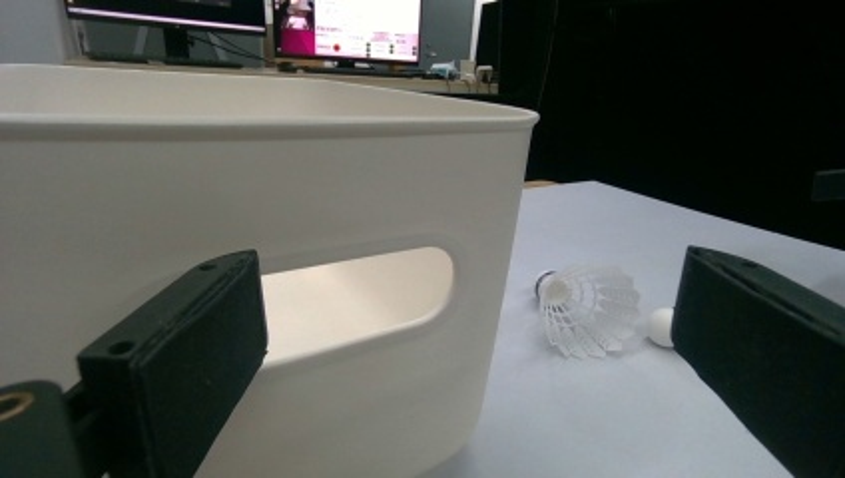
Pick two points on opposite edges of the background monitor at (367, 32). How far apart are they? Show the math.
True span ~ 59.6 cm
Edge pixels: (274, 32), (419, 32)
Span in the image = 419 - 274 = 145 px
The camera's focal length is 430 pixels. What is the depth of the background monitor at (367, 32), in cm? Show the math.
Depth = focal length * true span / span in the image = 430 * 59.6 / 145 = 176.7 cm
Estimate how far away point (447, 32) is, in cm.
247.5
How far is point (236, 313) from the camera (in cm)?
7.6
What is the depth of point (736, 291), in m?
0.08
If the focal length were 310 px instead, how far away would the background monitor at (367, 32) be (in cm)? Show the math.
Depth = focal length * true span / span in the image = 310 * 59.6 / 145 = 127.4 cm
